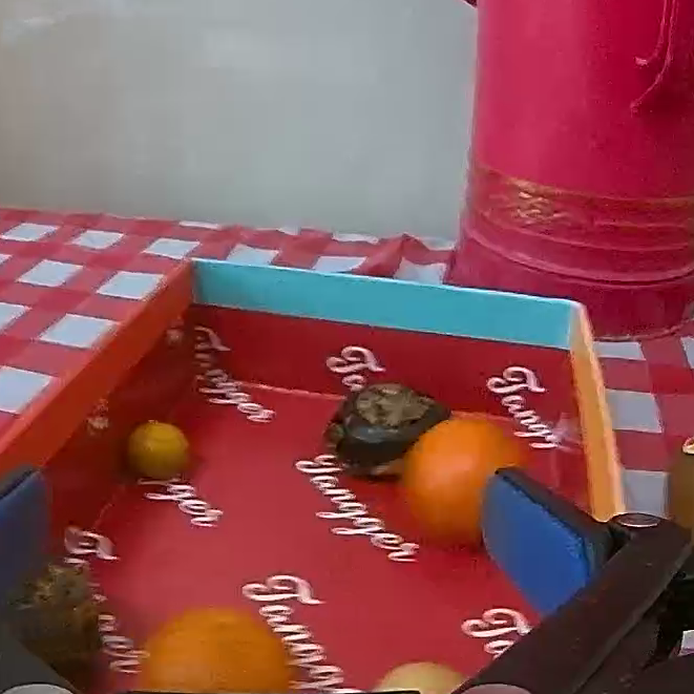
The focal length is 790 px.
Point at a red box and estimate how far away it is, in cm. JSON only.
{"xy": [379, 305], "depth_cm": 32.1}
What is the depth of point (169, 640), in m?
0.174
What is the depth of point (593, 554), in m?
0.099
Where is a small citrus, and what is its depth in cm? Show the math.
Position in the image: (159, 448)
Endpoints: (126, 451), (191, 451)
Size in pixels = 191 - 126 = 65 px
Physical size ≈ 2.4 cm
Distance from the camera = focal length · physical size / size in pixels = 790 · 2.4 / 65 = 29.2 cm
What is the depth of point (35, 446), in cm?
22.3
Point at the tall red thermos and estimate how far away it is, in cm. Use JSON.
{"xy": [589, 5], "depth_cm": 33.3}
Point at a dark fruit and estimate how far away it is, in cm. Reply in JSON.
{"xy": [59, 609], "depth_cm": 18.4}
